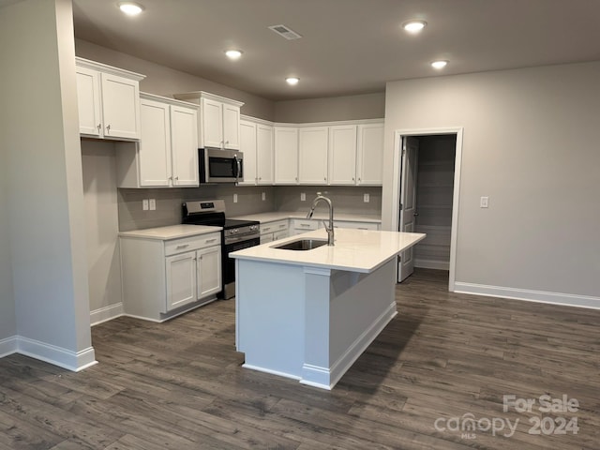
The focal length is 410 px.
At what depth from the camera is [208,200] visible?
5.22 metres

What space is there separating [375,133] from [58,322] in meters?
4.36

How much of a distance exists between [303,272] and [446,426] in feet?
4.12

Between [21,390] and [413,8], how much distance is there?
3823 millimetres

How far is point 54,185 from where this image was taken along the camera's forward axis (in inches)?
115

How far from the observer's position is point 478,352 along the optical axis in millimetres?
3383

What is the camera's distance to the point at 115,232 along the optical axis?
13.4ft

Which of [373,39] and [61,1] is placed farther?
[373,39]

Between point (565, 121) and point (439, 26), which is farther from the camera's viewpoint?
point (565, 121)

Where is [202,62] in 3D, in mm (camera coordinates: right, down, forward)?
(-1053, -1765, 4406)

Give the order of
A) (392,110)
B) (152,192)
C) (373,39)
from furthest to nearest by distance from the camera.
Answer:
(392,110) > (152,192) > (373,39)

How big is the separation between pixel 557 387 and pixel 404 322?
1.47 meters

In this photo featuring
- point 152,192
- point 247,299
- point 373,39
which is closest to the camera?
point 247,299

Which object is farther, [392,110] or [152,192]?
[392,110]

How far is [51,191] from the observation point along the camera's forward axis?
9.70ft

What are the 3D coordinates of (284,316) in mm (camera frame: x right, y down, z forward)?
(-111, 658, 2922)

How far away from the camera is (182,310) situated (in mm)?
4285

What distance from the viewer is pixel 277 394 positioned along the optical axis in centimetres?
270

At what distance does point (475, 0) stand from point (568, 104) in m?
2.39

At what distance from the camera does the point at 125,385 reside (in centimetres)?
279

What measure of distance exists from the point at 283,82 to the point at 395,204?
2.19 meters

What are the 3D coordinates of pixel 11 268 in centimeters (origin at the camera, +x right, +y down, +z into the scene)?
(-233, 35, 328)

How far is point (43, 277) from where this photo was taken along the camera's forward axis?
3.11 meters
